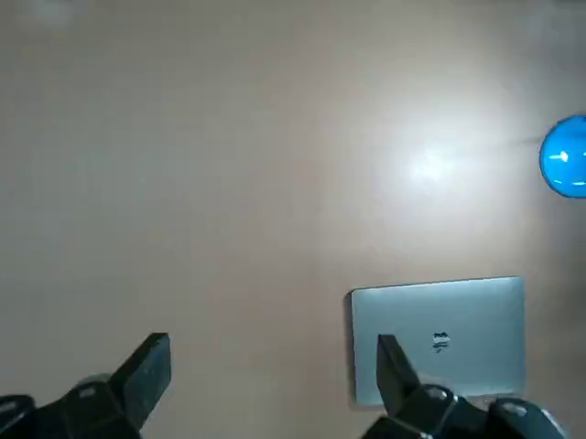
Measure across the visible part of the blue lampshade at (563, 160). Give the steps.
True size ≈ 12.4 cm
Edge pixels: (563, 121), (563, 195)
Size in pixels = 195 − 121 = 74 px
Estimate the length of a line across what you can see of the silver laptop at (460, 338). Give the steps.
True size ≈ 29.8 cm
Edge pixels: (353, 347), (523, 334)
Size in pixels = √((523 − 353)² + (347 − 334)²) = 170 px
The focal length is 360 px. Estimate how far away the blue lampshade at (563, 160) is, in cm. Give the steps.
Depth = focal length × true size / size in pixels = 360 × 12.4 / 74 = 60.3 cm
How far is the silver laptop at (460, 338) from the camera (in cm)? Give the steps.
Depth = focal length × true size / size in pixels = 360 × 29.8 / 170 = 63.1 cm
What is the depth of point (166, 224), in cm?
59.2
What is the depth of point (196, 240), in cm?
59.6
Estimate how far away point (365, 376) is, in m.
0.613
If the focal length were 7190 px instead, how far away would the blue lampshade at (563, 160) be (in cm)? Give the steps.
Depth = focal length × true size / size in pixels = 7190 × 12.4 / 74 = 1204.8 cm
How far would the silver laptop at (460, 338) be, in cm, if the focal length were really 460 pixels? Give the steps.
Depth = focal length × true size / size in pixels = 460 × 29.8 / 170 = 80.6 cm
